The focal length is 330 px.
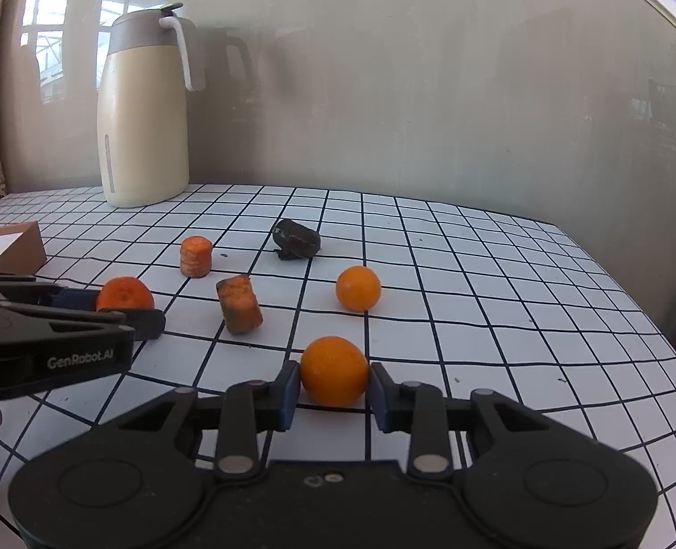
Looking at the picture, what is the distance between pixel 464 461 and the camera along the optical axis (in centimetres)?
12.4

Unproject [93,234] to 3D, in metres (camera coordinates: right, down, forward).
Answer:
(-0.288, -0.051, 0.312)

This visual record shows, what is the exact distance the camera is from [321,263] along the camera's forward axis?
289 mm

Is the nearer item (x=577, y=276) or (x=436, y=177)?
(x=577, y=276)

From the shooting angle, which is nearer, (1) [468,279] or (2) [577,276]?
(1) [468,279]

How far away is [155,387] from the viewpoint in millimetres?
158

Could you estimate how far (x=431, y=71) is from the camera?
407mm

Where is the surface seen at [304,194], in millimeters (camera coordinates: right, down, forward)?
(-46, -112, 450)

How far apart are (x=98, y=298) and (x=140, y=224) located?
203mm

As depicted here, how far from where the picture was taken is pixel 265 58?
1.339 ft

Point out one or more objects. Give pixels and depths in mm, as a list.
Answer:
- checked table (498,292): 275 mm
- smaller orange (333,370): 134 mm

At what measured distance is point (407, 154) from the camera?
0.475m

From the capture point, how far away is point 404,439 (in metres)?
0.147

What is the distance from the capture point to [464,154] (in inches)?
18.34

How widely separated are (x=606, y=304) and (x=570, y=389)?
17.3 centimetres

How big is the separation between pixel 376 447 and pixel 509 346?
131 mm

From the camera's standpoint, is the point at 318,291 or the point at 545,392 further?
the point at 318,291

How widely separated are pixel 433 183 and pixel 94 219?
1.628ft
